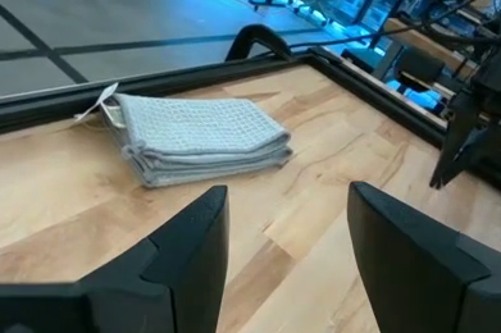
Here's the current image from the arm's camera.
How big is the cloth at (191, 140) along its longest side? About 173mm.
